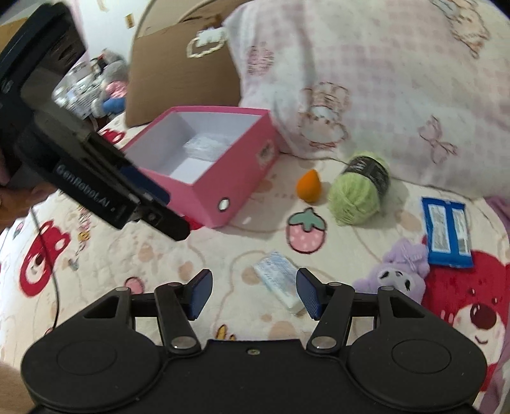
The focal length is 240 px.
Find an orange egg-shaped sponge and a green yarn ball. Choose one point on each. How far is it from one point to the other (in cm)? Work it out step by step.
Orange egg-shaped sponge: at (309, 187), depth ≈ 32.4 cm
Green yarn ball: at (353, 197), depth ≈ 26.5 cm
Difference in the image plane ≈ 4.5 cm
Depth difference = 32.4 - 26.5 = 5.9 cm
Distance = √(difference in the image plane² + depth difference²) = √(4.5² + 5.9²) = 7.4 cm
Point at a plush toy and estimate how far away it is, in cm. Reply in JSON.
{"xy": [404, 267], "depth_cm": 21.6}
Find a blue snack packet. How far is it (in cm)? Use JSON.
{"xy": [445, 217], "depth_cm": 24.4}
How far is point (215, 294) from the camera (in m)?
0.28
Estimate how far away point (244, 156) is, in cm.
33.0
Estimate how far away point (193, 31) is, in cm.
46.1
